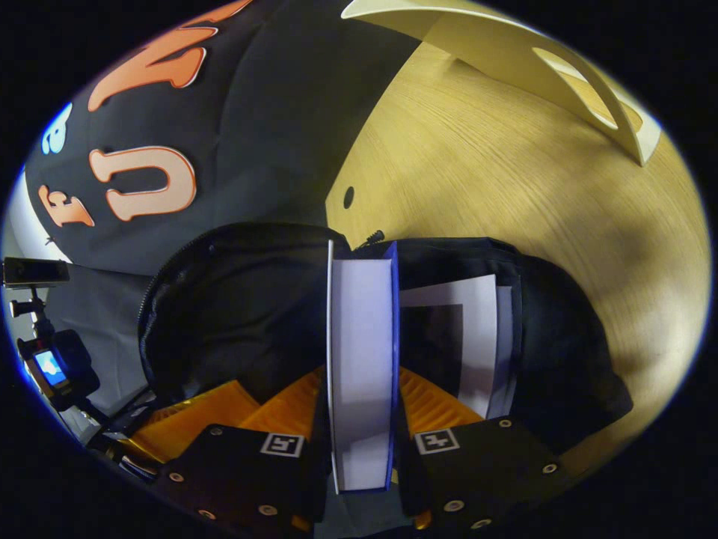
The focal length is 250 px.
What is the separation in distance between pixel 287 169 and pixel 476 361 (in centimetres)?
59.0

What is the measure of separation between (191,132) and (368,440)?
0.61 m

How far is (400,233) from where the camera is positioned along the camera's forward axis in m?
0.32

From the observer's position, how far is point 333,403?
96 millimetres

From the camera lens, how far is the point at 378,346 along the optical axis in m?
0.10

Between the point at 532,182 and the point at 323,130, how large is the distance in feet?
1.54

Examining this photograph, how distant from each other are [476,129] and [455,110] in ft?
0.19

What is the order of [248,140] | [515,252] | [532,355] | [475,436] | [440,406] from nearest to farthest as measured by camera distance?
[475,436] < [440,406] < [532,355] < [515,252] < [248,140]

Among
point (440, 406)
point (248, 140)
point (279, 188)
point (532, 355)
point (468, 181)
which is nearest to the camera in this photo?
point (440, 406)

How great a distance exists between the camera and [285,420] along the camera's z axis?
0.08 metres

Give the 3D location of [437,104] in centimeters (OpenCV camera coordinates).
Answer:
(10.7, -25.0, 23.6)

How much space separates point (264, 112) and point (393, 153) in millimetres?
287

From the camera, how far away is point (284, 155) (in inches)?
19.33

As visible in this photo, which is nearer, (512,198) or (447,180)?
(512,198)

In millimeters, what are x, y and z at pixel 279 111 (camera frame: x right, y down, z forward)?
(-158, -366, 371)

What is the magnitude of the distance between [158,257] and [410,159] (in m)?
0.91

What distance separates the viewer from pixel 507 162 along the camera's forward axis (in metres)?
0.16

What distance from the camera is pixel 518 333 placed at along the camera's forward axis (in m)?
0.12

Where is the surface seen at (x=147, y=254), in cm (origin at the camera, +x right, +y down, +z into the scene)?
(-77.5, -7.3, 62.9)

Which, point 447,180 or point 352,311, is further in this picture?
point 447,180

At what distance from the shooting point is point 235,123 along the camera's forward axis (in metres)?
0.36

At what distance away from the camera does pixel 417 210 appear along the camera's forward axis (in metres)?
0.29

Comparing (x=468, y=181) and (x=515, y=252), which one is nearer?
(x=515, y=252)
